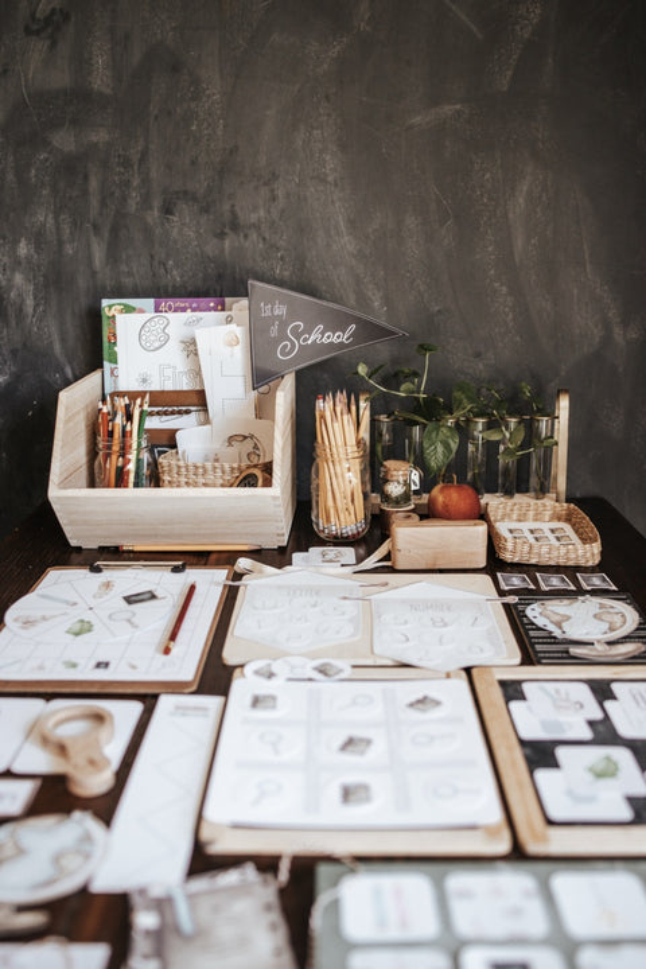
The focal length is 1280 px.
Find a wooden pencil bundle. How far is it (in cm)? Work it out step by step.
Location: (341, 467)
Edge pixels: (339, 390), (341, 537)
Span in pixels = √((341 − 339)² + (537 − 390)²) = 147 px
Actual span ≈ 19.3 cm
Depth = focal length × actual span ÷ span in pixels = 1280 × 19.3 ÷ 147 = 168.1 cm
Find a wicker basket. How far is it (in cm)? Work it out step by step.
Location: (548, 549)
Edge pixels: (486, 518), (600, 547)
Span in pixels = √((600 − 486)² + (547 − 518)²) = 118 px
Actual span ≈ 15.1 cm
Depth = focal length × actual span ÷ span in pixels = 1280 × 15.1 ÷ 118 = 163.8 cm
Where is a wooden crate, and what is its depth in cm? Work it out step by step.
Location: (174, 502)
Edge pixels: (50, 478), (295, 497)
Span in pixels = √((295 − 50)² + (497 − 478)²) = 246 px
Actual span ≈ 31.8 cm
Depth = focal length × actual span ÷ span in pixels = 1280 × 31.8 ÷ 246 = 165.5 cm
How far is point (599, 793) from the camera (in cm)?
119.1
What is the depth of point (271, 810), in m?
1.17
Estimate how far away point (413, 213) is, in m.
1.81
